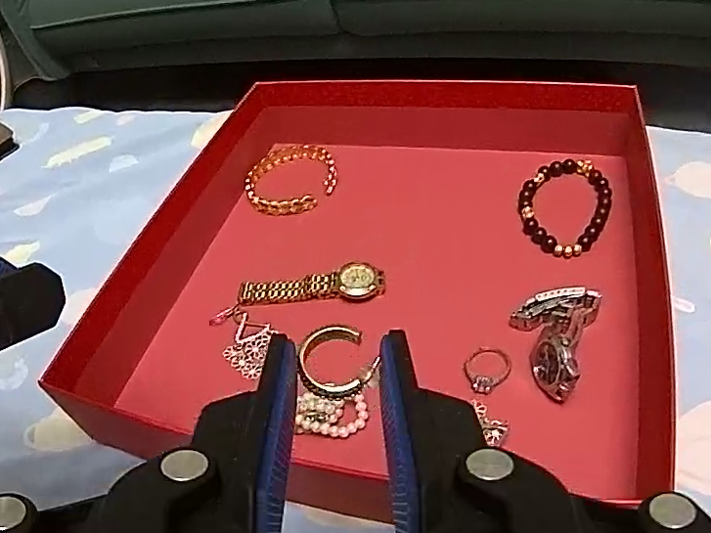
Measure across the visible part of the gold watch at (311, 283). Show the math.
Actual size ≈ 7.4 cm
Endpoints: (241, 286), (384, 281)
Apparent size = √((384 - 241)² + (286 - 281)²) = 143 px
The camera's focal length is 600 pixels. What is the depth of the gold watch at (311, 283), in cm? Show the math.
Distance from the camera = focal length × actual size / apparent size = 600 × 7.4 / 143 = 31.0 cm
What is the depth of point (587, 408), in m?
0.219
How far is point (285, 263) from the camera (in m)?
0.321
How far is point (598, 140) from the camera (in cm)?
33.1
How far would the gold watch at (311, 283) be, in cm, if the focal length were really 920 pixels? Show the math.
Distance from the camera = focal length × actual size / apparent size = 920 × 7.4 / 143 = 47.6 cm
